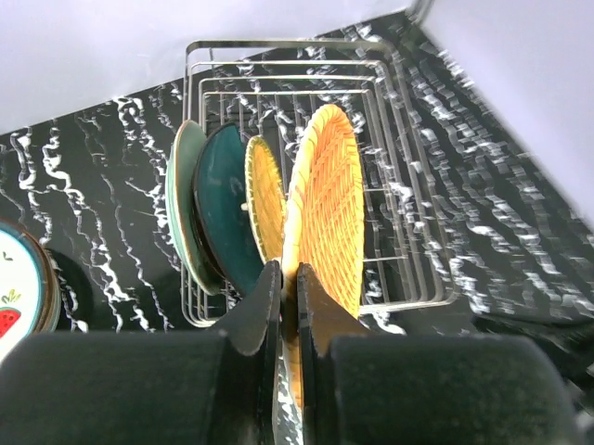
Input: Figure out whether the spot at (427, 31) or the spot at (493, 151) is nearer the camera. Tell me briefly.
Output: The closer one is the spot at (493, 151).
Input: Report the depth value at the spot at (490, 272). Tell me briefly.
Output: Depth: 548 mm.
Input: Estimate the camera's range to the spot at (323, 297). Tell me briefly.
Output: That's 105 mm.
Input: How far into the scene is the spot at (465, 100), counting from the camera? Tell me briefly.
Output: Close to 675 mm.
Input: camera to the spot at (225, 273) longer than camera to the spot at (304, 118)? True or false?
Output: false
